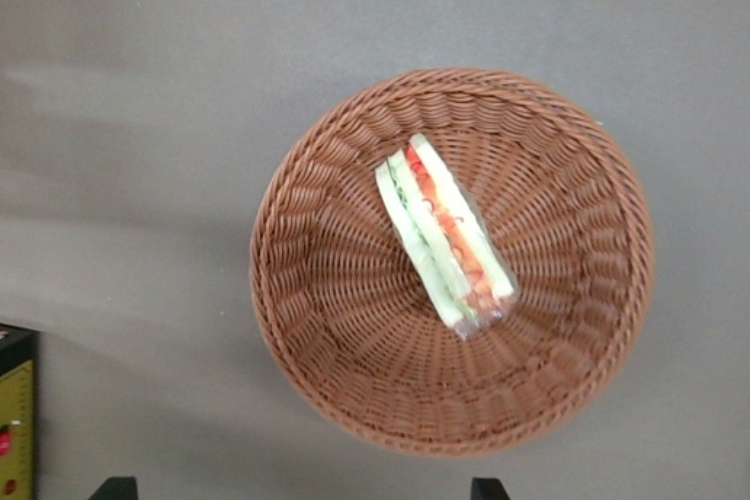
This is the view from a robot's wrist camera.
the basket how wide
Options: 437 mm | 653 mm | 292 mm
Answer: 292 mm
Next, the distance between the sandwich at pixel (442, 236) and the basket at pixel (319, 329).
Options: 157 mm | 86 mm
Answer: 157 mm
What's the z-distance of the basket from the camera?
Options: 479 mm | 1160 mm | 1806 mm | 745 mm
Answer: 479 mm
